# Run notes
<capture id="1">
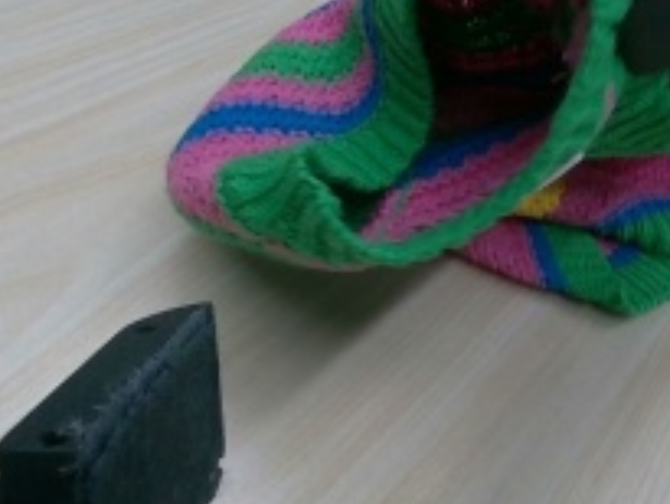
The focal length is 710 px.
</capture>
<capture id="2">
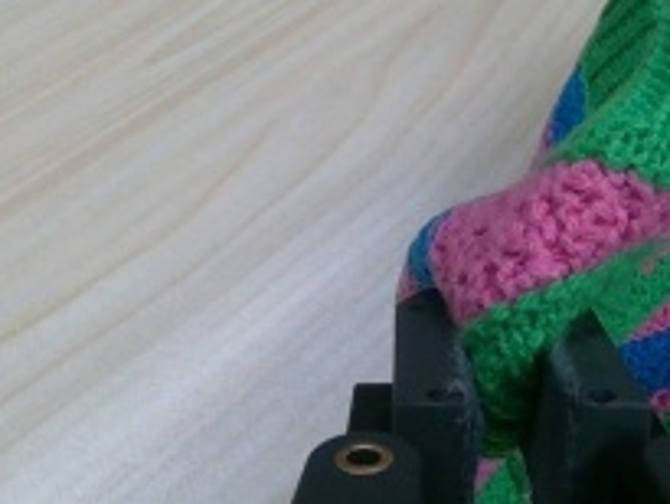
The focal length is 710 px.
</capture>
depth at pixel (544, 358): 8.7 cm
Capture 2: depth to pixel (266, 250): 20.6 cm
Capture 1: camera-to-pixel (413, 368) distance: 18.4 cm
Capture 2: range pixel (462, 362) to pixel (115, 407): 11.9 cm
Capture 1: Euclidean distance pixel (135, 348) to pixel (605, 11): 9.5 cm
